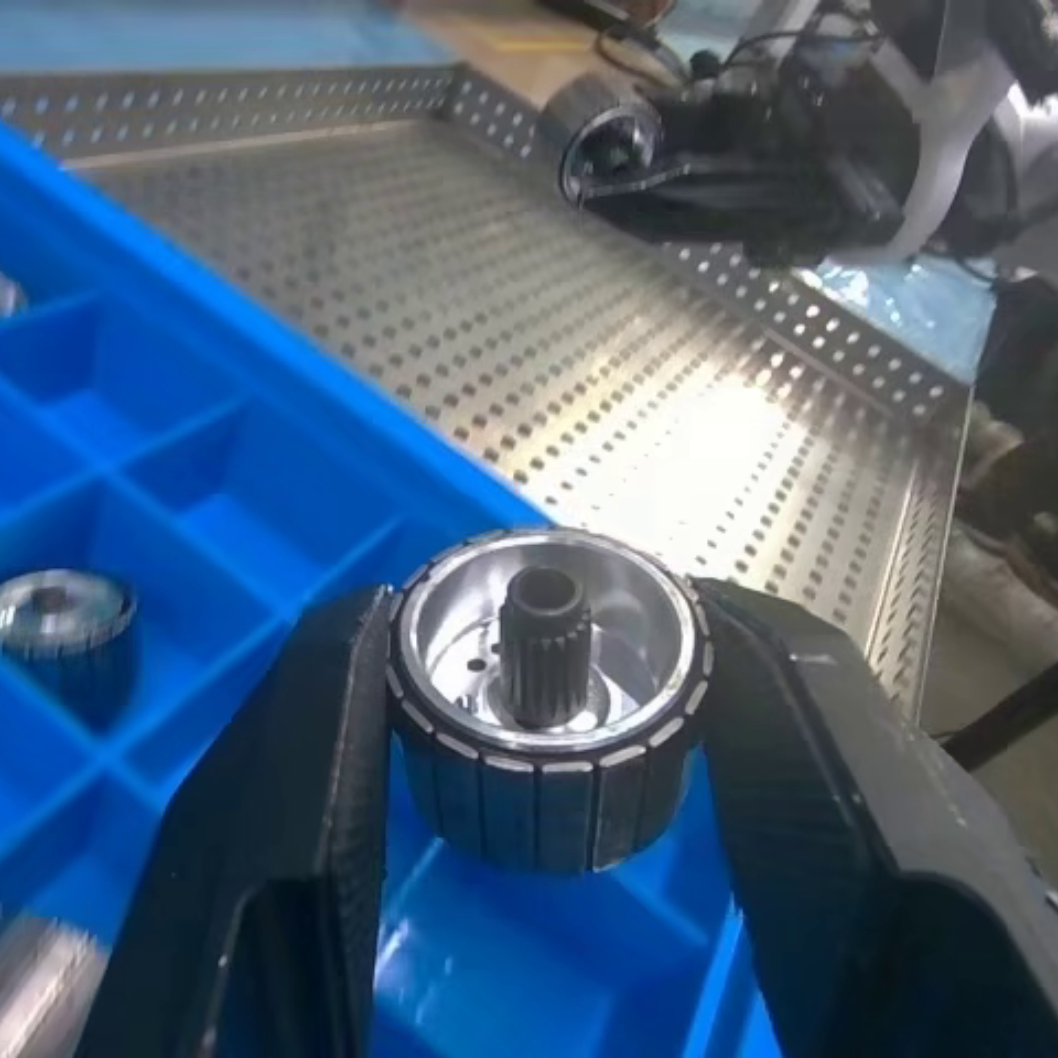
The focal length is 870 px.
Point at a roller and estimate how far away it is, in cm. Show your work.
Position in the image: (547, 693)
Edge pixels: (535, 870), (561, 529)
Size in the image = √((561 − 535)² + (870 − 529)²) = 342 px
Actual size ≈ 3.9 cm
Distance = focal length × actual size / size in the image = 870 × 3.9 / 342 = 9.9 cm
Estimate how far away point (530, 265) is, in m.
0.468
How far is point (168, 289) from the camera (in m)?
0.231
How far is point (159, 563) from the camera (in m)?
0.199
